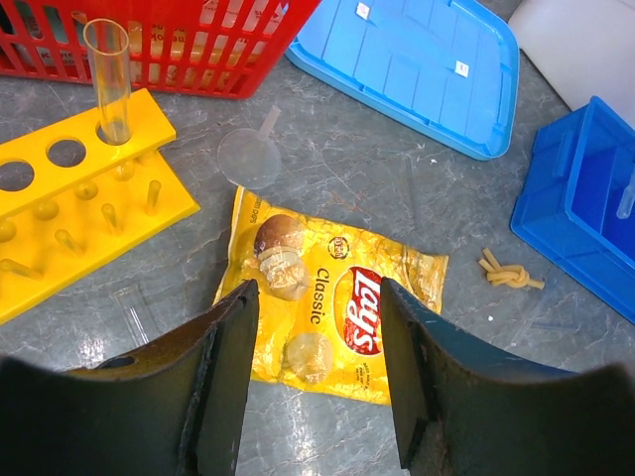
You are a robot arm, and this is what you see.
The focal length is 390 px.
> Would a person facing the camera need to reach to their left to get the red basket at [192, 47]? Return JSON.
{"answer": "no"}
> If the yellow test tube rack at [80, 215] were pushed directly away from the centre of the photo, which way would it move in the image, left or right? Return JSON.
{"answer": "left"}
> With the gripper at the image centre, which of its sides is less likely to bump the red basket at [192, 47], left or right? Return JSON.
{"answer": "right"}
